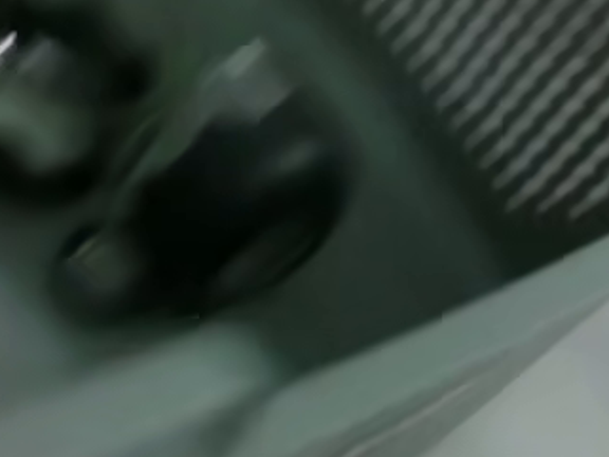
farther one between the spot at pixel (99, 209) and the spot at pixel (257, 406) ... The spot at pixel (99, 209).
depth of the spot at pixel (520, 118) ... 17.4 inches.
direct distance the spot at pixel (359, 387)–the spot at pixel (520, 118) ... 9.9 inches.
depth to the spot at pixel (359, 387) ... 8.3 inches.
distance from the spot at pixel (99, 209) to the spot at pixel (19, 154) ... 1.3 inches.
distance from camera to the spot at pixel (19, 154) ... 15.2 inches.
depth reading for the spot at pixel (545, 200) ... 17.5 inches.
the spot at pixel (532, 80) distance to camera ... 17.1 inches.
